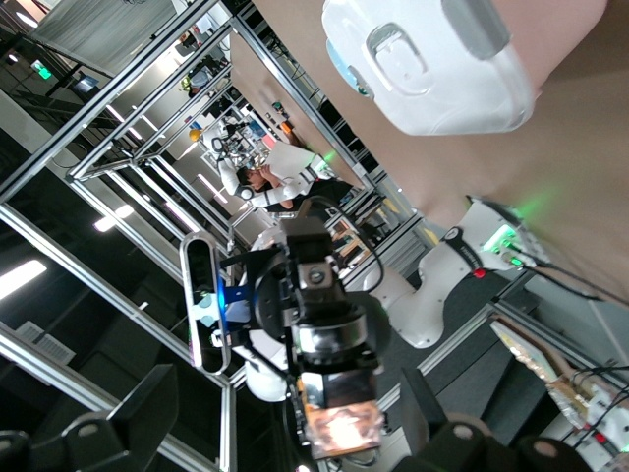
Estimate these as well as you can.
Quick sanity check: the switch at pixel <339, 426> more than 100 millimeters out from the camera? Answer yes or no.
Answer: yes
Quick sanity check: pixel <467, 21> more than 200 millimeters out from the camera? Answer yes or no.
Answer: yes
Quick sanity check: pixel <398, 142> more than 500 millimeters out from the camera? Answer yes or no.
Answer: yes
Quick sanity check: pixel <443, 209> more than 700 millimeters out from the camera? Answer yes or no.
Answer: yes
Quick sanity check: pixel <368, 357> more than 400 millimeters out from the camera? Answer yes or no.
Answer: no
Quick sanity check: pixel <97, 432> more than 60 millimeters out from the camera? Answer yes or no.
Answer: yes
